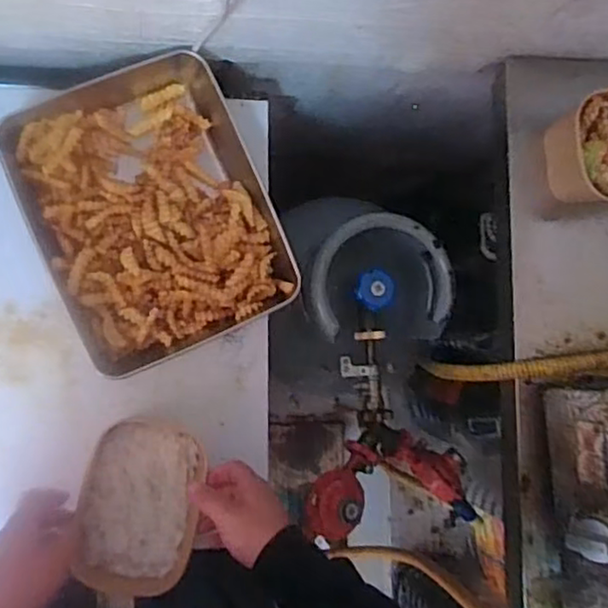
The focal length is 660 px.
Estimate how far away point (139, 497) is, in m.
0.654
